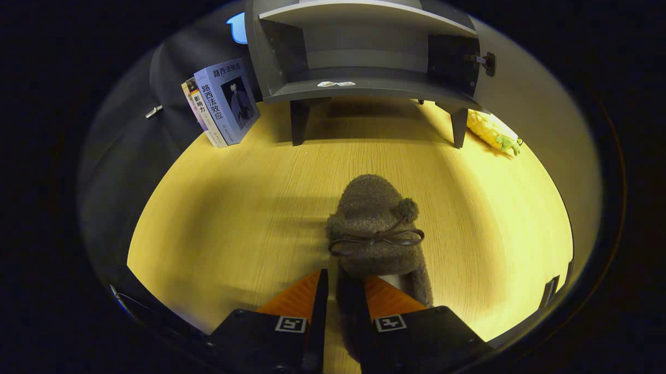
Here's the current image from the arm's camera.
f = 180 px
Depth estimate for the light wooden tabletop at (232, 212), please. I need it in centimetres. The distance from the camera to the light wooden tabletop at (232, 212) is 24.5 centimetres.
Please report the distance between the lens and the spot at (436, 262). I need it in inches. The spot at (436, 262) appears at a camera distance of 6.5 inches.
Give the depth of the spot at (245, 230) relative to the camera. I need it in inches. Relative to the camera, the spot at (245, 230) sits at a depth of 8.8 inches.
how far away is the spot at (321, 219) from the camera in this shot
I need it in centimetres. The depth of the spot at (321, 219) is 22.3 centimetres.
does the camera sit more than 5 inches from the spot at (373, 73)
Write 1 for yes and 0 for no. 1
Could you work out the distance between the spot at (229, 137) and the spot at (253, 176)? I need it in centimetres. Between the spot at (229, 137) and the spot at (253, 176), the distance is 16.6 centimetres.
